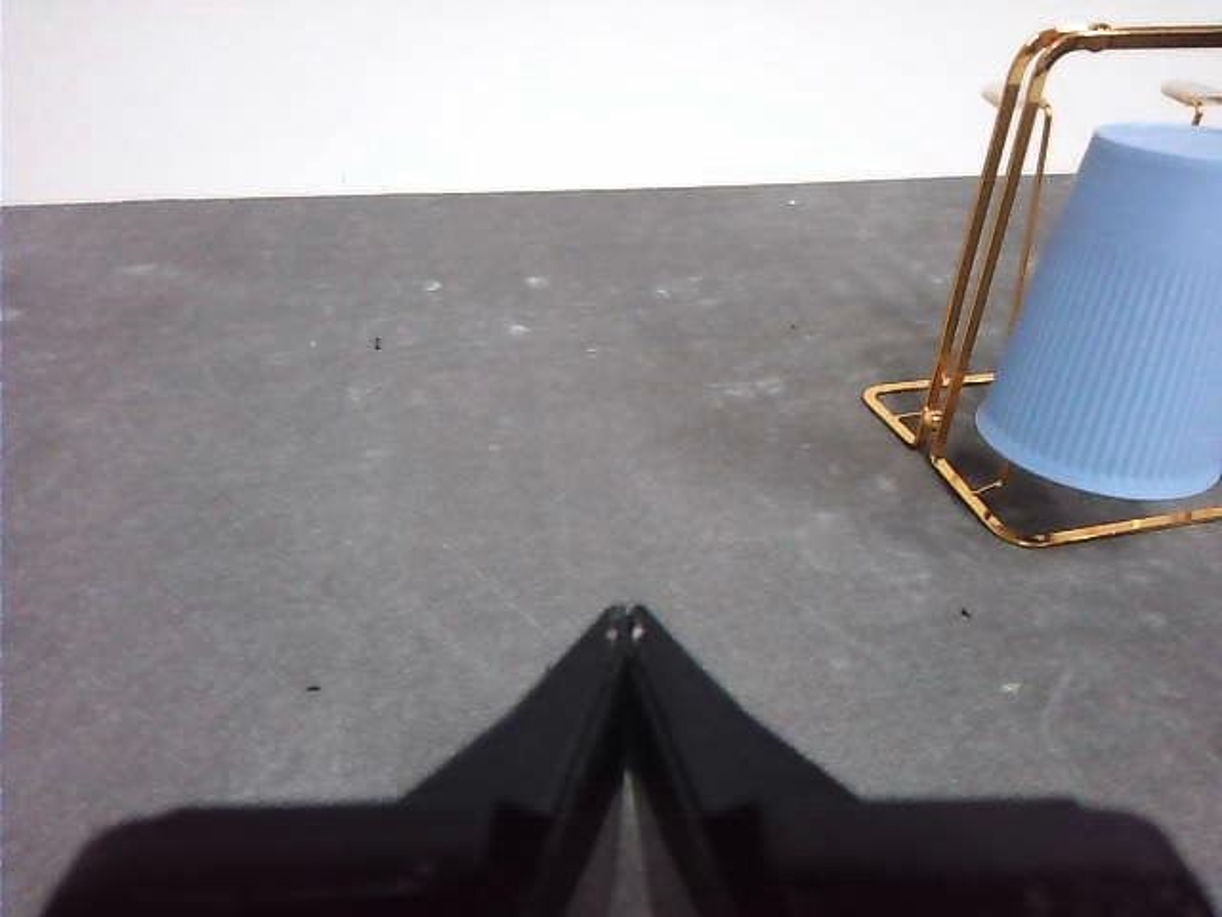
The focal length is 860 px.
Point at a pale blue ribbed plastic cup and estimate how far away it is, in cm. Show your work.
Location: (1104, 396)
Endpoints: (1098, 128), (1098, 491)
Apparent span = 491 - 128 = 363 px
Actual span: about 12.0 cm
Depth = focal length * actual span / apparent span = 860 * 12.0 / 363 = 28.4 cm
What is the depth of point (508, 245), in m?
0.625
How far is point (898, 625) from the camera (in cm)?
30.7
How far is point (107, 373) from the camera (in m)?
0.452
